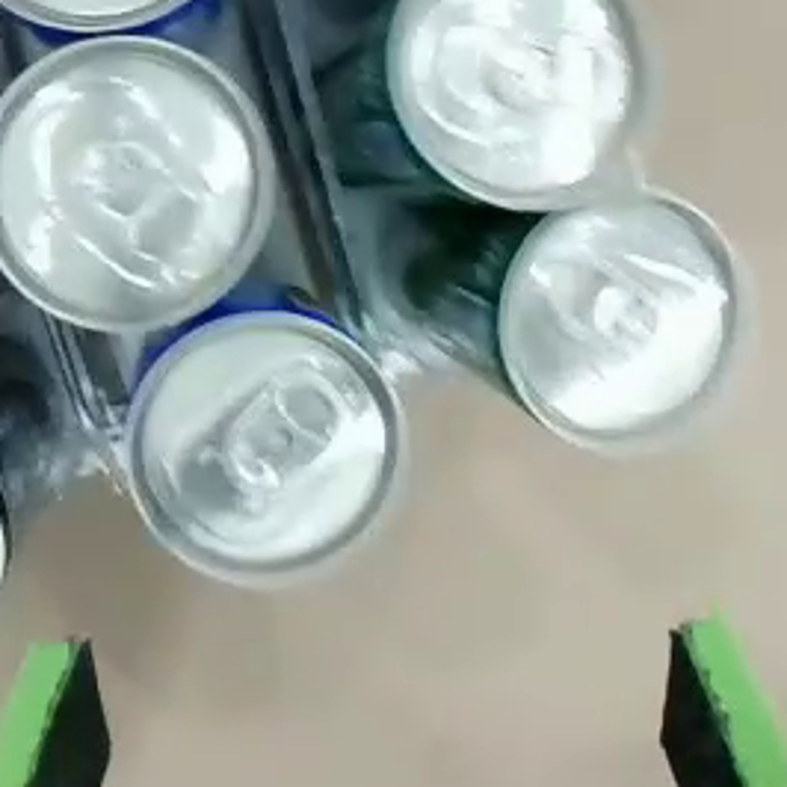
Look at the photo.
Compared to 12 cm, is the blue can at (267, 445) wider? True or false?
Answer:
false
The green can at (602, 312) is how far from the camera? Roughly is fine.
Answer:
20 cm
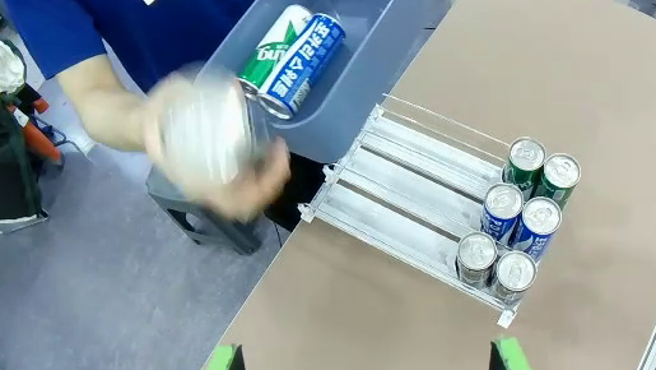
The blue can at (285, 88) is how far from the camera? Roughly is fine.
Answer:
53 cm
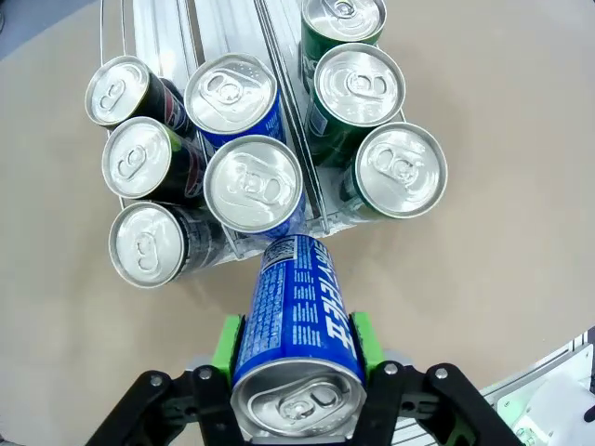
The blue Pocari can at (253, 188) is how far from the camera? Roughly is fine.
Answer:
17 cm
